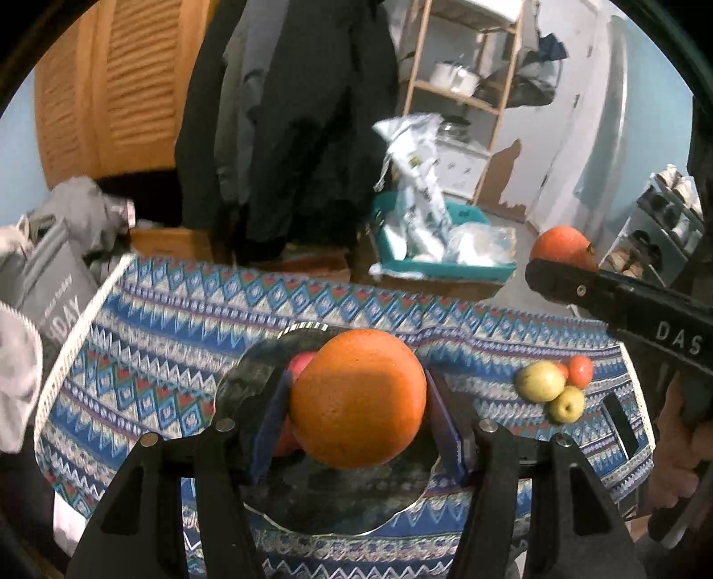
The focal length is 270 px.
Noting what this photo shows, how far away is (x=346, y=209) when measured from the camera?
24.82 inches

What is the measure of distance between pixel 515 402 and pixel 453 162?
0.65m

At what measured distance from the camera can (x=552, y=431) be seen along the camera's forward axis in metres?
0.31

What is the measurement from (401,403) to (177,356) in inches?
13.32

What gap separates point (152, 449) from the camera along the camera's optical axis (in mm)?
56

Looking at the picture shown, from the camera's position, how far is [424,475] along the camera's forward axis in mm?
226

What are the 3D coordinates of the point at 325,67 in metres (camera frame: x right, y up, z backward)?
(-0.053, 0.426, -0.361)

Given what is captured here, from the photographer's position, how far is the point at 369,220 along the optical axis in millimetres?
642

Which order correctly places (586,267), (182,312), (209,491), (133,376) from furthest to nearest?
(182,312), (133,376), (586,267), (209,491)

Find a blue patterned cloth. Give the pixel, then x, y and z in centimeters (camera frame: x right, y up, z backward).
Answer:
(178, 339), at (-24.5, -5.4, -32.3)

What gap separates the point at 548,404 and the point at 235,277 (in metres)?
0.55

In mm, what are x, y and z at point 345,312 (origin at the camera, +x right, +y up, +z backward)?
(-14, -17, -396)

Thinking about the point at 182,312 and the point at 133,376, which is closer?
the point at 133,376

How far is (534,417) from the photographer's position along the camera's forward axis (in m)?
0.33

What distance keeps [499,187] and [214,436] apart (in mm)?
1960

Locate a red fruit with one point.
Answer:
(301,363)

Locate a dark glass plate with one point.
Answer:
[339,503]

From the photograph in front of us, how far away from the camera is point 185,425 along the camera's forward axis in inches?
10.05

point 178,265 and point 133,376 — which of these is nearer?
point 133,376

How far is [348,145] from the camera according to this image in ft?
1.71
